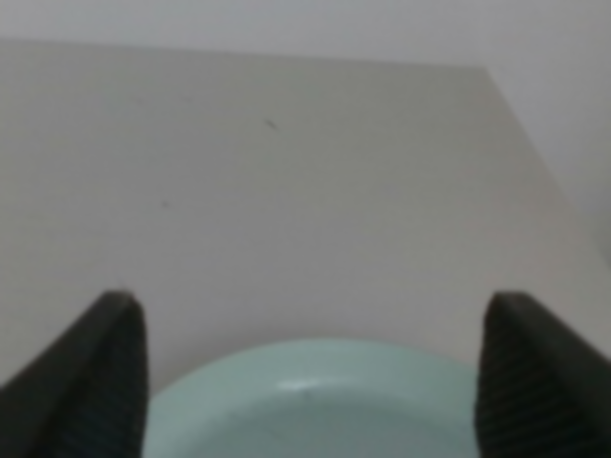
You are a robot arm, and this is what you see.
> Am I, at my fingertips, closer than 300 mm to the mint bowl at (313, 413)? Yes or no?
yes
